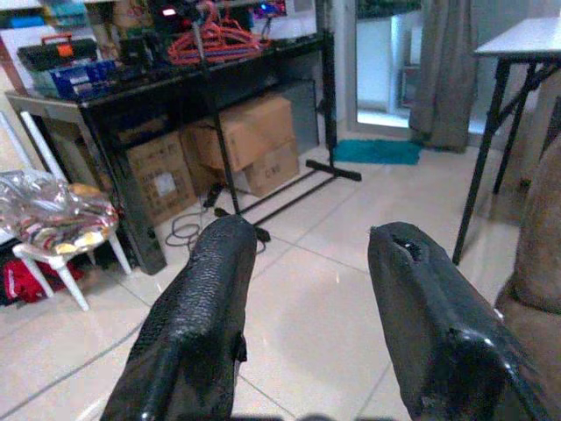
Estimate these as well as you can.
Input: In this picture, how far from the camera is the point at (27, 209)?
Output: 1.1 m
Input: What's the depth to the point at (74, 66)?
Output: 1.3 m
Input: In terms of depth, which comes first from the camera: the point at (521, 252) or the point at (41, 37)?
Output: the point at (521, 252)
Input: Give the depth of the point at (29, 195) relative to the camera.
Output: 1.1 m
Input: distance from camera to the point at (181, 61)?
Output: 1.3 m
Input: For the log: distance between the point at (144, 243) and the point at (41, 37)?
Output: 0.9 m
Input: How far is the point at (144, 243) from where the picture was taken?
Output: 1.3 m
